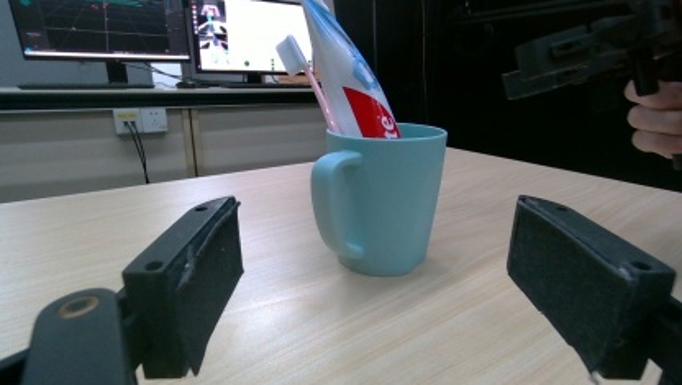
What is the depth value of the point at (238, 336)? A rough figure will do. 20 centimetres
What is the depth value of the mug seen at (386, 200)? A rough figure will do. 24 centimetres
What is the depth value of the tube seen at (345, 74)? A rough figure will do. 25 centimetres
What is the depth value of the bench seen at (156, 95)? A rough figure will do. 100 centimetres
